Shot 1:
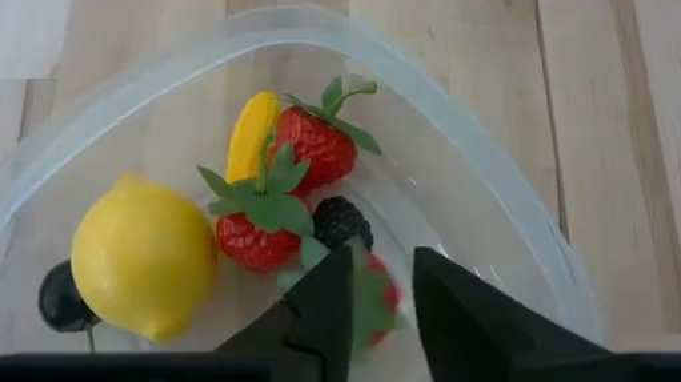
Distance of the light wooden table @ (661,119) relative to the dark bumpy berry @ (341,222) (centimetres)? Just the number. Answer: 14.7
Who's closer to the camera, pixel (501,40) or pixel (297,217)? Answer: pixel (297,217)
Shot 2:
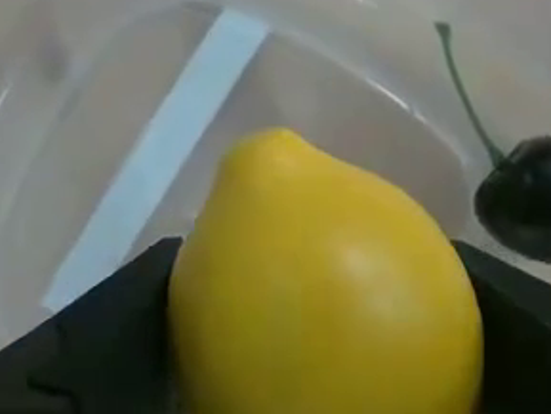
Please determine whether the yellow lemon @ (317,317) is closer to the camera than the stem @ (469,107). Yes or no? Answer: Yes.
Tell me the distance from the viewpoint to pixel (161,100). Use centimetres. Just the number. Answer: 14.9
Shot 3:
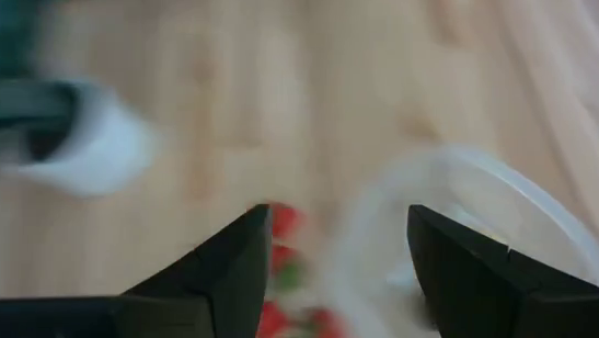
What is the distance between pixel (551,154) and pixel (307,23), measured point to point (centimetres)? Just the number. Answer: 28.1
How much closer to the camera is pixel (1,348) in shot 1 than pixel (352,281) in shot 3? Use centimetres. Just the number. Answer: 13.1
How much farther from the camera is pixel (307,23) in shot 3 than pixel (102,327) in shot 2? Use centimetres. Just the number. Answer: 33.0
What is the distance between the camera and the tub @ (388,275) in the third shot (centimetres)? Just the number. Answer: 29.1
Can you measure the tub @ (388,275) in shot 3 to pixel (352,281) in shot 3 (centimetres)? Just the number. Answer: 3.0
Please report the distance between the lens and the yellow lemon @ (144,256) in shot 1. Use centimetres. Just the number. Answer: 12.7
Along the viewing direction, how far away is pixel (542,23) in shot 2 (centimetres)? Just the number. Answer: 14.1
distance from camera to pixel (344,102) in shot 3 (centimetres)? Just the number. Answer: 35.7
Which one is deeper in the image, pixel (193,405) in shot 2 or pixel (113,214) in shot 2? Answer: pixel (113,214) in shot 2
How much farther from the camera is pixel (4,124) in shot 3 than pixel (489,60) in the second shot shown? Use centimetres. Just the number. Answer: 13.9
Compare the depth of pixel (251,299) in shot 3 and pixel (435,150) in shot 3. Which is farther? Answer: pixel (435,150) in shot 3
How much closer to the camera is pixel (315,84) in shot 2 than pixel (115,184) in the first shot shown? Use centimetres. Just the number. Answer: 3.6
